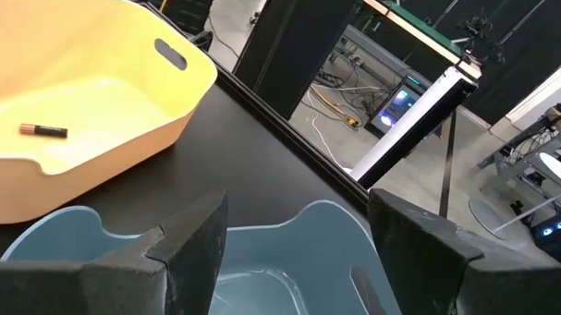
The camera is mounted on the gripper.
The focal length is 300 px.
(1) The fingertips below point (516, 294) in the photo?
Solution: No.
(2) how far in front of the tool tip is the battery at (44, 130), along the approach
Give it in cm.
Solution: The battery at (44, 130): 23.5 centimetres.
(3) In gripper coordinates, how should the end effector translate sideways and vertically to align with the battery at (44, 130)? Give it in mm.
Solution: Move 270 millimetres left and 43 millimetres down.
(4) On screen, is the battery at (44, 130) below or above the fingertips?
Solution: The battery at (44, 130) appears above the fingertips in the frame.
